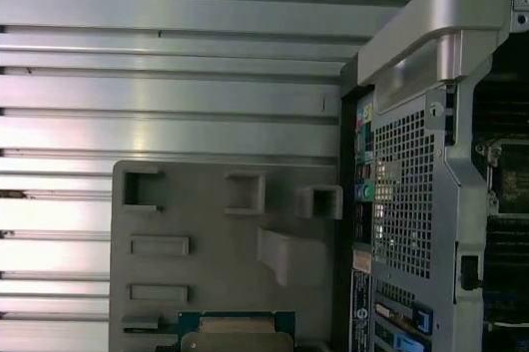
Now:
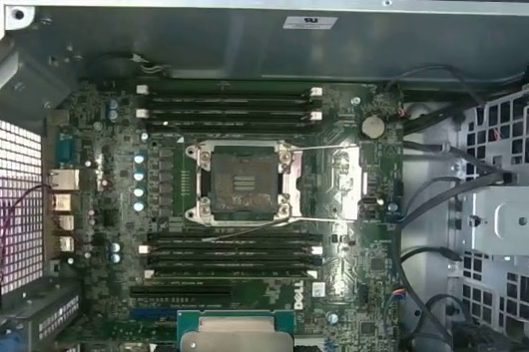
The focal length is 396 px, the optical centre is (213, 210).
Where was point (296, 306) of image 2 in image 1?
out of view
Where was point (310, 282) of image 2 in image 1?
out of view
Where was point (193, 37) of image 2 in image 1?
out of view
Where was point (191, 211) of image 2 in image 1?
hidden
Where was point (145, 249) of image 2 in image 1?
hidden
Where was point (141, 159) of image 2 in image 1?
hidden
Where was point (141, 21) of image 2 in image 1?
out of view
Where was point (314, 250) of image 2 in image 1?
out of view
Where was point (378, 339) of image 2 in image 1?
out of view
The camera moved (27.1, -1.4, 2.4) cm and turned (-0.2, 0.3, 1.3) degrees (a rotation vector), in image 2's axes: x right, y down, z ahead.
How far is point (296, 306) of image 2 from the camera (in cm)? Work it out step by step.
Match in image 1: out of view, so can't triangulate
Depth by eye ≈ 35.8 cm
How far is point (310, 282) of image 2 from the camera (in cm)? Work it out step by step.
Match in image 1: out of view, so can't triangulate
Depth by eye ≈ 35.8 cm
